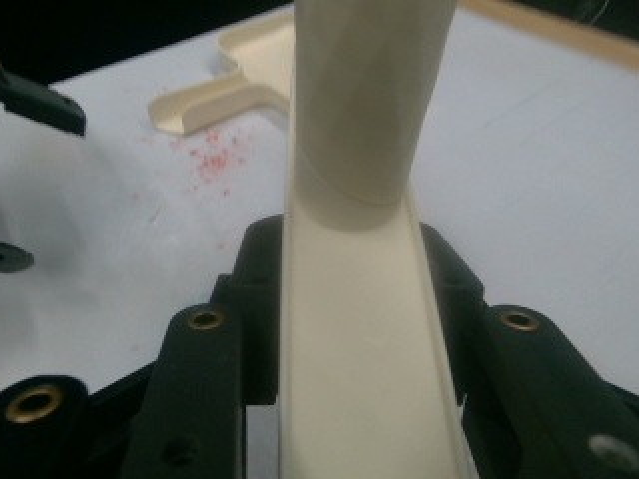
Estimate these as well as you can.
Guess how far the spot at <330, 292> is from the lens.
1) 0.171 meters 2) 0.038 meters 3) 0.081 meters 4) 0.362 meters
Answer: 3
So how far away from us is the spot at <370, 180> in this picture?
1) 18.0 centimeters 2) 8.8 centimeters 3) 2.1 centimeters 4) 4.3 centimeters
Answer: 2
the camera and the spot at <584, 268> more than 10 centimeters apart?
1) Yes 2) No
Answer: 1
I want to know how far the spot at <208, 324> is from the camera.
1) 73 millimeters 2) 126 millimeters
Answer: 1
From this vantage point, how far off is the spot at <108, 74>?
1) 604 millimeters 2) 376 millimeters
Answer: 2
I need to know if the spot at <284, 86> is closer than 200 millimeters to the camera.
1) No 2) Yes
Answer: 1
